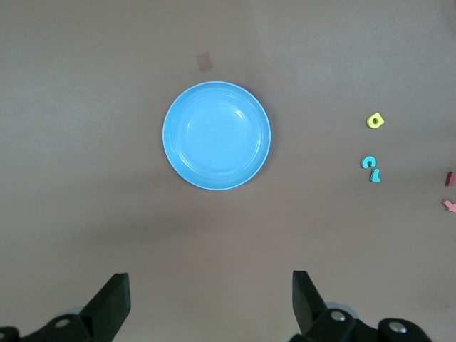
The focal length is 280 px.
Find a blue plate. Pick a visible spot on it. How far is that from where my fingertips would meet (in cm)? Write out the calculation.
Where the fingertips would meet: at (212, 278), depth ≈ 16.4 cm
Blue plate: at (216, 126), depth ≈ 51.5 cm
Ahead = object depth - fingertip depth = 51.5 - 16.4 = 35.1 cm
Right of the fingertips ≈ -1.6 cm
Down from the fingertips ≈ -15.1 cm
Total distance = √(ahead² + right² + down²) = √(35.1² + (-1.6)² + (-15.1)²) = 38.2 cm
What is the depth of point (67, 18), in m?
0.486
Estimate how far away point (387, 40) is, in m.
0.480
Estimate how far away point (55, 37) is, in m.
0.494
